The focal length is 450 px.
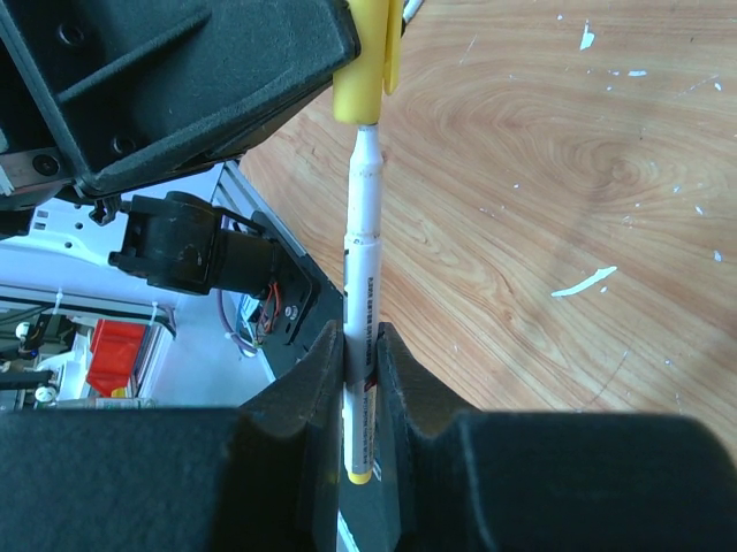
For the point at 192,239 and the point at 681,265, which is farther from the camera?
the point at 192,239

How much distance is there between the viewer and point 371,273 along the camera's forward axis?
11.7 cm

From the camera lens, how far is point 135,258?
377mm

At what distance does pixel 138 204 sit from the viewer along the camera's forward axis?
383 mm

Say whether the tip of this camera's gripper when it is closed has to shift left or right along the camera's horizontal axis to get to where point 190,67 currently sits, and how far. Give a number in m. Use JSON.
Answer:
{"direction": "left", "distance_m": 0.035}

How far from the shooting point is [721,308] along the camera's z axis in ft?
0.566

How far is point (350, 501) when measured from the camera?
0.316 m

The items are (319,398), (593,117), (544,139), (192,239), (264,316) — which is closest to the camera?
(319,398)

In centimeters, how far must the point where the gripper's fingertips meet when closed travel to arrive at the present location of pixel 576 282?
13.3

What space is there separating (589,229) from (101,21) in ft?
0.699

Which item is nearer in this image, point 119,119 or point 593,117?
point 119,119

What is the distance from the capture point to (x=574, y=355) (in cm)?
21.5

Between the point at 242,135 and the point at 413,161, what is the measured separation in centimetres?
23.6

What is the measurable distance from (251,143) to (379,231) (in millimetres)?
59

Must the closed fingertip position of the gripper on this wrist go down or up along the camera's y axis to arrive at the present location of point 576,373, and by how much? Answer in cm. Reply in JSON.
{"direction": "down", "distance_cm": 2.8}

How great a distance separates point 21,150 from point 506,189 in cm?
23.1

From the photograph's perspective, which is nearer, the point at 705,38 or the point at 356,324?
the point at 356,324

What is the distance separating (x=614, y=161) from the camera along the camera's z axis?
0.218m

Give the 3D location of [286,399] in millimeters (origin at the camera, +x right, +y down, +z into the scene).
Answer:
(-15, 24, 84)

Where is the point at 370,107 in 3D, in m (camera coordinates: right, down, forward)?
(0.001, -0.036, 0.098)

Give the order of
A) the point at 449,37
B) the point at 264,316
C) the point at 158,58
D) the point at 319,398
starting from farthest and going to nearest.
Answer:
the point at 264,316 > the point at 449,37 > the point at 158,58 > the point at 319,398

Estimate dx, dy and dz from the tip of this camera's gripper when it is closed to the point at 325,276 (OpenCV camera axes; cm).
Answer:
(-3.0, -1.6, 26.1)

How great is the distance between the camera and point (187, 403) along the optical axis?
2.084ft

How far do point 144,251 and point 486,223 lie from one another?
0.931ft

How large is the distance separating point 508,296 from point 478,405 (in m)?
0.064

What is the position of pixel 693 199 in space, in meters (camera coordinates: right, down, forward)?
(0.139, -0.031, 0.187)

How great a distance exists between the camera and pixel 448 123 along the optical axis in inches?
12.55
